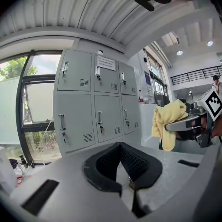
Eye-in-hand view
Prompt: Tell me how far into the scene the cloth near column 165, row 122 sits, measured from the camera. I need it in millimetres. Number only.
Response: 150

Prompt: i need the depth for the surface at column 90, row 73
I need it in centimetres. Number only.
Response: 55.0

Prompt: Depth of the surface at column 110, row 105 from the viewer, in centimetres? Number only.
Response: 63.2

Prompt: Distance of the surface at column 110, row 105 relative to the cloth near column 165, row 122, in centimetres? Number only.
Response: 51.7

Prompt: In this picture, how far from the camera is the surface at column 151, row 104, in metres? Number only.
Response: 0.906

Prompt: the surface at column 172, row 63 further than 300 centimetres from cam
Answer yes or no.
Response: yes

